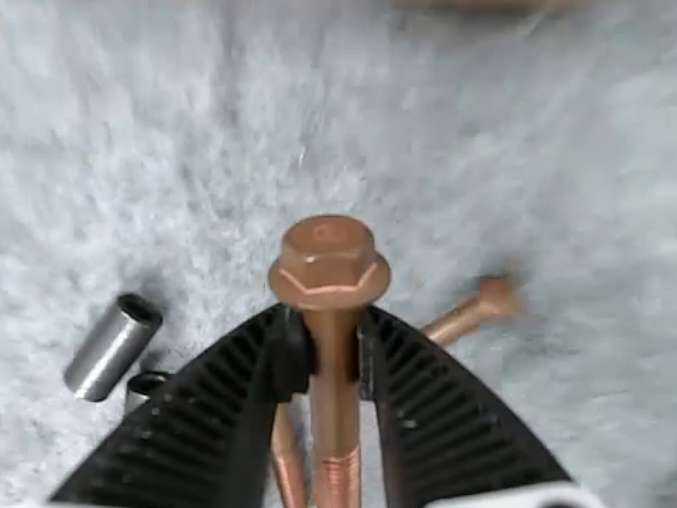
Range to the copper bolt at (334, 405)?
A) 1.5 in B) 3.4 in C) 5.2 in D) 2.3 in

C)

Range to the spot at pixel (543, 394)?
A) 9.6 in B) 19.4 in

A)

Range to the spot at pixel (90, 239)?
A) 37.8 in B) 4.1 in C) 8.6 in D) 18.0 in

C)

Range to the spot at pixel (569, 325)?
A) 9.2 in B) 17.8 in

A)

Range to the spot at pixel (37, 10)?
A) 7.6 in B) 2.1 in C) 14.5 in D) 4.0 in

A)

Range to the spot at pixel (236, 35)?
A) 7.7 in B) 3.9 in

A)

